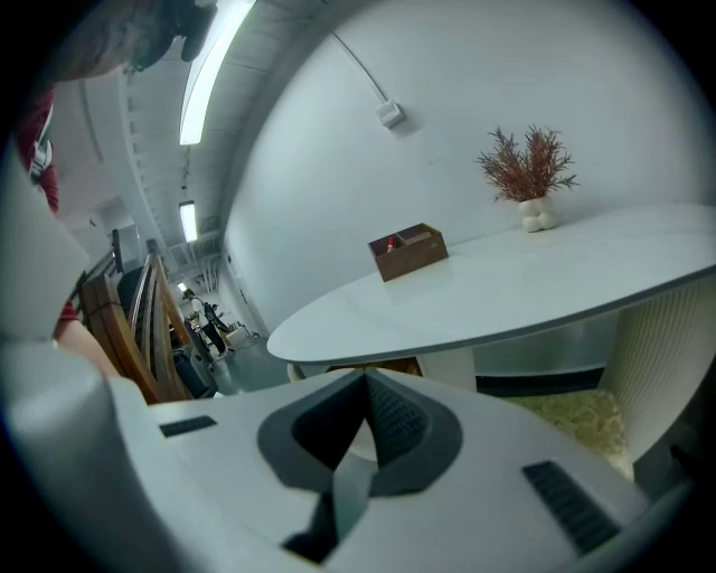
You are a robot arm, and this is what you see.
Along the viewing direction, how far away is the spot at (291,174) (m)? approximately 1.01 meters
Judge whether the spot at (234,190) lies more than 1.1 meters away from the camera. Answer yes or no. yes
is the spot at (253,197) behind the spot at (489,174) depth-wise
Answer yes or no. yes
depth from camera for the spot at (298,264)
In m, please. approximately 1.33 meters
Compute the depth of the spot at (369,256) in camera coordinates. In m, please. approximately 0.88 meters
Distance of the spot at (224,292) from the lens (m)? approximately 4.89 meters
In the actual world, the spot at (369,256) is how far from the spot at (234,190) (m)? approximately 2.25 meters
